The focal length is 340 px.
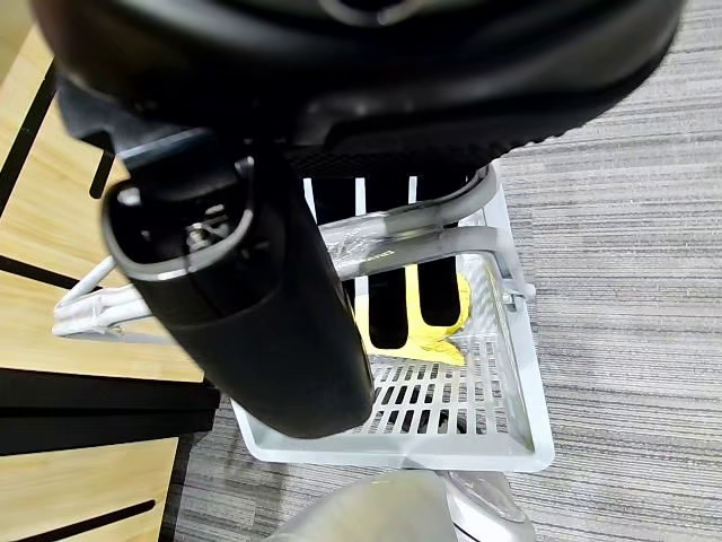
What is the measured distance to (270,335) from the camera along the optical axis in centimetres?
5.9

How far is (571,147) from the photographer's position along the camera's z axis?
667mm

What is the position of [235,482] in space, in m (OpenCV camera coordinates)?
(-0.248, 0.399, 0.678)

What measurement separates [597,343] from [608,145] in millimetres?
382

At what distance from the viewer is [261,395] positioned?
0.232 ft

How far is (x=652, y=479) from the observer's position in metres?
0.482

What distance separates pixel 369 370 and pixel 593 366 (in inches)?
23.70

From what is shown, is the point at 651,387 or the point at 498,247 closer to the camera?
the point at 498,247

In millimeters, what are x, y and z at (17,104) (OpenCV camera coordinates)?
(-395, -205, 385)

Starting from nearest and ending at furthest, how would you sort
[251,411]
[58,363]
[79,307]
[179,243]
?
[179,243]
[251,411]
[79,307]
[58,363]

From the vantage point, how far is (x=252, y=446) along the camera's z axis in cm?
32.8

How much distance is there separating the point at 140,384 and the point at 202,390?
0.138 metres

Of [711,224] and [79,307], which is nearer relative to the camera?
[79,307]

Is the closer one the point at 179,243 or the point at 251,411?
the point at 179,243

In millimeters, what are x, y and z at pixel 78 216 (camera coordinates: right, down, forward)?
(-372, -87, 450)

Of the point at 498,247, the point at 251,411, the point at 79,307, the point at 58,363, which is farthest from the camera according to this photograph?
the point at 58,363

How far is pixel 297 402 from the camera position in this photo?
74mm

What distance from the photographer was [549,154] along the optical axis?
676 millimetres

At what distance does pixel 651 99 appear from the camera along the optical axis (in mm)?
646

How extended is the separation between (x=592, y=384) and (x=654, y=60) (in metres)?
0.619

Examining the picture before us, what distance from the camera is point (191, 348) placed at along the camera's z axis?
60mm

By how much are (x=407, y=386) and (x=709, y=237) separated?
0.572 metres

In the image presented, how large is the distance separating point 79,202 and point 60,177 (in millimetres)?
35
